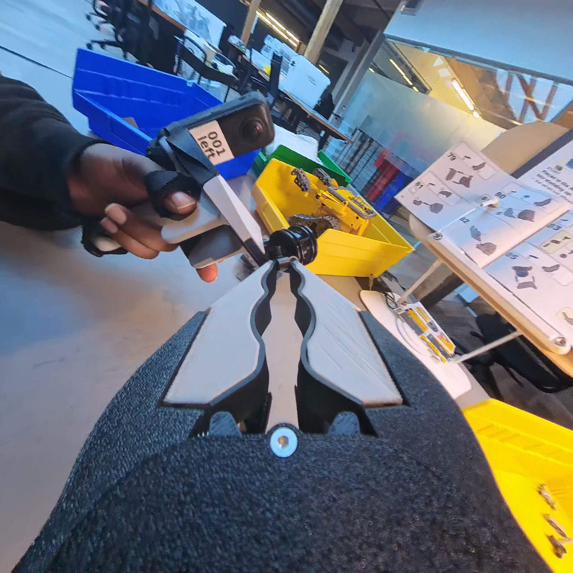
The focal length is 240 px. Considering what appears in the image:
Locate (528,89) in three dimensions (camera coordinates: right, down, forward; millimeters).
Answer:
(3164, -2571, 3141)

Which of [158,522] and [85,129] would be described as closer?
[158,522]

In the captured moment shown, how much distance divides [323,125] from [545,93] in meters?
2.781

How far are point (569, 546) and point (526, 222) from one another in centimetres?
40.2

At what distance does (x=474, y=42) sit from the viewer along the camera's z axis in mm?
3497

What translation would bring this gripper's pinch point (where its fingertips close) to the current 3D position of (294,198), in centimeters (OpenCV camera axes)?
(1.7, -17.6, 37.0)

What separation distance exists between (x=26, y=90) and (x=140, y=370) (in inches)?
12.00

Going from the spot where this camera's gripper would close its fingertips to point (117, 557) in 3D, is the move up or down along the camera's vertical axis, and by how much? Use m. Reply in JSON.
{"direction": "down", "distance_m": 0.057}

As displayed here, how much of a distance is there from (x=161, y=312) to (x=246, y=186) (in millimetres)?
425

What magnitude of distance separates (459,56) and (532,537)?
222.22 inches

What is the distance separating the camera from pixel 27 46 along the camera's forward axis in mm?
2015

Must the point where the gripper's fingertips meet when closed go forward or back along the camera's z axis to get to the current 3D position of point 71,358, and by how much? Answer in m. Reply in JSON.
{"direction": "forward", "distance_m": 0.026}

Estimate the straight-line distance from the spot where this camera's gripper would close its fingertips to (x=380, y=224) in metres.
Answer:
0.493

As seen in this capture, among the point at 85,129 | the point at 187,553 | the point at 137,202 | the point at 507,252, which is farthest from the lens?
the point at 85,129

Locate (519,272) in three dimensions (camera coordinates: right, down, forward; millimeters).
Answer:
(309, -18, 319)

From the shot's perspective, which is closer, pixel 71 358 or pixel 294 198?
pixel 71 358

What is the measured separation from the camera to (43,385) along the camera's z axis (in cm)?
16.1

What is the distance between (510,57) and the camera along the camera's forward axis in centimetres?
314.0

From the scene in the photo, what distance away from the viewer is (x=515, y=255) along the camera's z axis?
327 millimetres

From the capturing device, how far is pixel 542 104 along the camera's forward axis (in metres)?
3.043

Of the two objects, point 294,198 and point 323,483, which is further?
point 294,198

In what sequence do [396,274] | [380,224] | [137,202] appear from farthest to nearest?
1. [396,274]
2. [380,224]
3. [137,202]

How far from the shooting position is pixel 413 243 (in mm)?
4271

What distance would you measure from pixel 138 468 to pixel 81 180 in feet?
0.820

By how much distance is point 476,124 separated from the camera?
3.477 metres

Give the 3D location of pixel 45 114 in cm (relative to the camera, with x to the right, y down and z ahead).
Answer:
(-20.8, -14.8, 20.7)

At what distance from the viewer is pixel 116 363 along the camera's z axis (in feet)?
0.626
